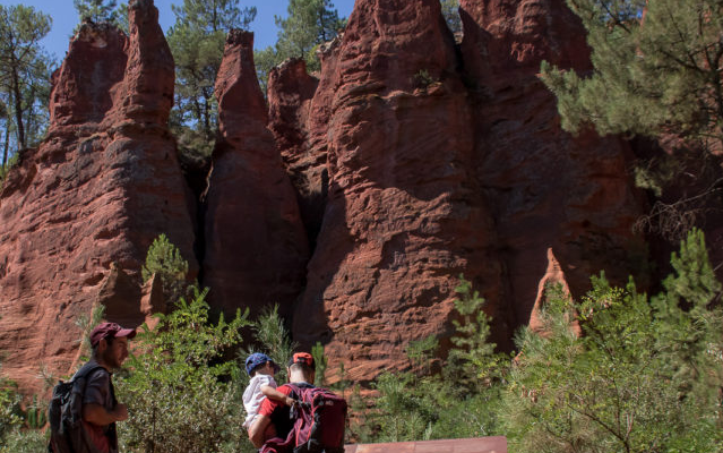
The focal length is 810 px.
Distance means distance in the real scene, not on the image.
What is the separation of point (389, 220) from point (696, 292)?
936cm

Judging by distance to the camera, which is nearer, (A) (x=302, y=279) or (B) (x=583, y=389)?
(B) (x=583, y=389)

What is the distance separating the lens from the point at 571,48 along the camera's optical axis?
84.8 feet

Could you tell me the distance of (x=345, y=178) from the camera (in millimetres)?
25122

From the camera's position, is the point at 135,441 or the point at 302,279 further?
the point at 302,279

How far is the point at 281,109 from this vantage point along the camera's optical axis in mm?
32808

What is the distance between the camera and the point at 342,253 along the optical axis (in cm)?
2409

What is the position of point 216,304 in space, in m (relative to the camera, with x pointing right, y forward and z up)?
(-4.43, 24.49, -2.37)

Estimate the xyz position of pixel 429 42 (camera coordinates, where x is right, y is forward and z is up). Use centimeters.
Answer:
(210, 2586, 576)

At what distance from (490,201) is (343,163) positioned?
4.62 m

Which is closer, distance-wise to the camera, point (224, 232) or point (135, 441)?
point (135, 441)

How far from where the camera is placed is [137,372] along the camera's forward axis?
11987 mm

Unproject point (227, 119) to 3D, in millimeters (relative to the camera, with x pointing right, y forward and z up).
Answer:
(-4647, 28071, 3707)

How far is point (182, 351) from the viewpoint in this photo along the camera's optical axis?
1279cm

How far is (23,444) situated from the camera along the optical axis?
14.3 m

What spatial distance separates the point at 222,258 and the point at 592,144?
457 inches

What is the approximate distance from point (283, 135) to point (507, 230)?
37.9 feet

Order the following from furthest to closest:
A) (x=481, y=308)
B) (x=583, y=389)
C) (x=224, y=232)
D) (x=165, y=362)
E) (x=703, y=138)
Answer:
1. (x=224, y=232)
2. (x=481, y=308)
3. (x=703, y=138)
4. (x=165, y=362)
5. (x=583, y=389)

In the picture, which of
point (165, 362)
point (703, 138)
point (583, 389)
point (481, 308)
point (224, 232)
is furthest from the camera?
point (224, 232)

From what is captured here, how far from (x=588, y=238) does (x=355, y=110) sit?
26.3 ft

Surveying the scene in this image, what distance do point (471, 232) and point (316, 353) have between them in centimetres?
620

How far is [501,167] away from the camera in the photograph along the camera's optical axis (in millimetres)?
24698

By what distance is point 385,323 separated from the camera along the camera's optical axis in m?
22.3
